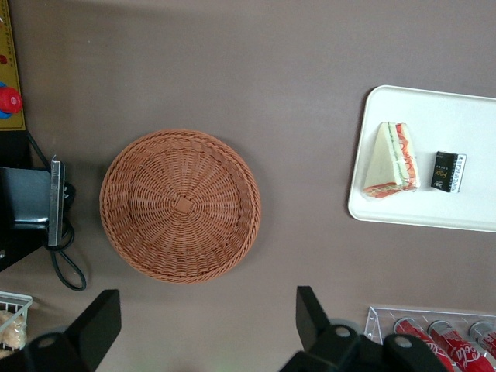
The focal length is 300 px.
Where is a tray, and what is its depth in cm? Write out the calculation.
Pixel: (434, 212)
Edges: (420, 226), (432, 91)
Size in the image = √((432 - 420)² + (226 - 91)²) = 136 px
Actual size ≈ 27.1 cm
Depth = focal length · actual size / size in the image = 300 · 27.1 / 136 = 59.8 cm
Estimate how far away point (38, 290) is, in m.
0.632
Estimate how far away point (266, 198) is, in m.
0.606
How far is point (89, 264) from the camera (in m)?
0.623
